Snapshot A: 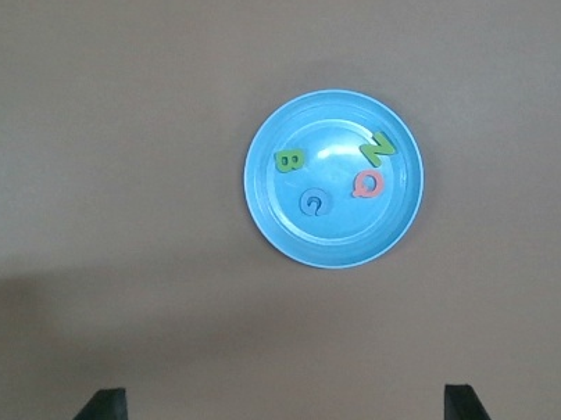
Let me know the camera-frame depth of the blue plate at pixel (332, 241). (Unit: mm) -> approx. 611 mm
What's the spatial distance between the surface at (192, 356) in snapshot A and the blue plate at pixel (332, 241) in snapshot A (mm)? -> approx. 215 mm
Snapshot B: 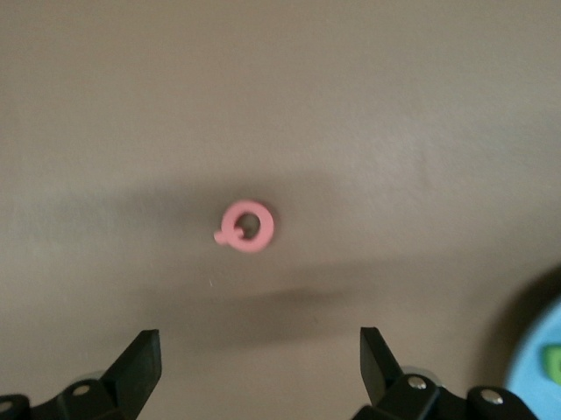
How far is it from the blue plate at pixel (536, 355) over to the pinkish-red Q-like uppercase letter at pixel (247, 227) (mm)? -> approx. 200 mm
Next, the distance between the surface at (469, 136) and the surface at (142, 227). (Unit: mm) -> approx. 221 mm
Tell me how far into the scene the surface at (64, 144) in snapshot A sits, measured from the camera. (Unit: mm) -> approx. 641 mm
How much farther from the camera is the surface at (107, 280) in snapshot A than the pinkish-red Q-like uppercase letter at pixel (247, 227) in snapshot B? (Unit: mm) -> 423 mm
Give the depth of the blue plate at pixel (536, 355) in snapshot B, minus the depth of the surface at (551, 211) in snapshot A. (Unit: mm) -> -382 mm
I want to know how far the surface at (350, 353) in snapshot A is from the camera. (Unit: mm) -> approx. 626 mm
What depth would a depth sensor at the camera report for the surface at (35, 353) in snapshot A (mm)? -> approx. 661 mm
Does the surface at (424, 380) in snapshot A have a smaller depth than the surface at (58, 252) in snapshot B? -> no
